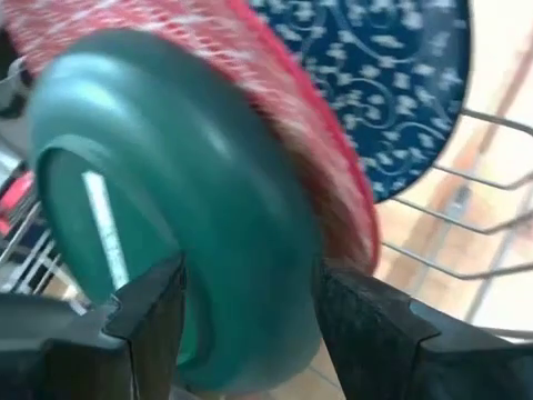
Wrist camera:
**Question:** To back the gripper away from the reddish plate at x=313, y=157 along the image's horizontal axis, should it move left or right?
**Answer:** left

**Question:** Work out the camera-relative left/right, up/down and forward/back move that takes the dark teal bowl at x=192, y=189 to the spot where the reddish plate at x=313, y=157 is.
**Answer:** 34 millimeters to the right; 9 millimeters up; 2 millimeters forward

